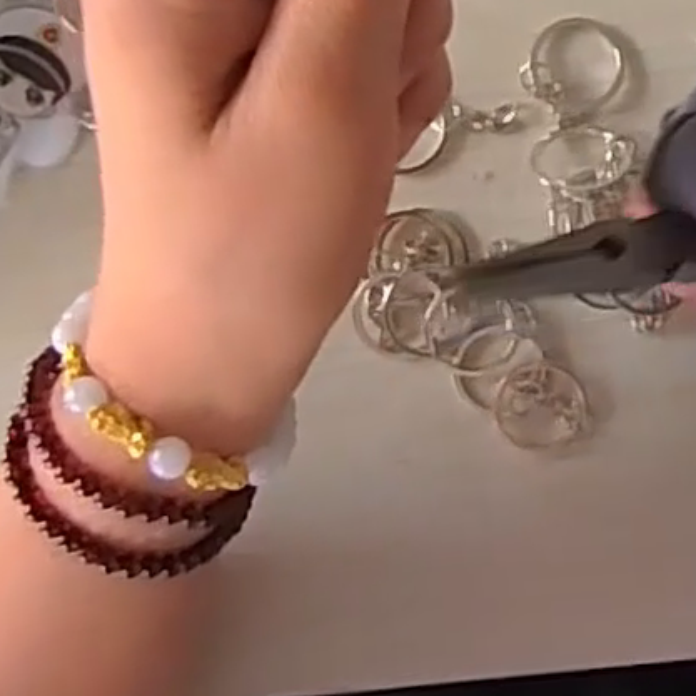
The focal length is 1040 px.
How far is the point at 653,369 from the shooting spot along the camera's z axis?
0.864 ft

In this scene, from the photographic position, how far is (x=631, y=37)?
25.9cm

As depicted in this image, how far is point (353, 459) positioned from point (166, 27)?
0.473 ft

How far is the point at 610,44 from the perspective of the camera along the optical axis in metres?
0.26

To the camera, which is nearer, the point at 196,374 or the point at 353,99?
the point at 353,99

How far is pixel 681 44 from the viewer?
25.8 centimetres

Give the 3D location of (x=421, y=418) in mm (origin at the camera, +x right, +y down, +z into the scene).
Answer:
(19, 18, 275)

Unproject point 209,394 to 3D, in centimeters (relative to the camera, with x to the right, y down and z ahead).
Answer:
(-2.4, 0.8, 18.5)

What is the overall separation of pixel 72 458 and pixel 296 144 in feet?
0.26

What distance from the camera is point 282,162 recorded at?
157mm

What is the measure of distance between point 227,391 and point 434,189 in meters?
0.11

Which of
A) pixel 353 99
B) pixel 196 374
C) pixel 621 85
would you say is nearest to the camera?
pixel 353 99

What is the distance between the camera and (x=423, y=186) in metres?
0.27

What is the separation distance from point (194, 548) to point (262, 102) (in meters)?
0.10

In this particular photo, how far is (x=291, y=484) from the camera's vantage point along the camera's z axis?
0.27 meters

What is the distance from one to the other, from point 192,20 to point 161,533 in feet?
0.33

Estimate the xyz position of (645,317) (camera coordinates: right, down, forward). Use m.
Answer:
(0.076, -0.008, 0.262)

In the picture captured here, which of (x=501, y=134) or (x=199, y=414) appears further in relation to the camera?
(x=501, y=134)

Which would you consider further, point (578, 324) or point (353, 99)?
point (578, 324)

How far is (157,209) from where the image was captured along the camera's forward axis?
0.551 ft

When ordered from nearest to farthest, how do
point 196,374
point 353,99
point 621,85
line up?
point 353,99
point 196,374
point 621,85

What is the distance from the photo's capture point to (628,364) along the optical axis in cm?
26.4

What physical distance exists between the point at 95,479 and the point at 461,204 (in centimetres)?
12.1
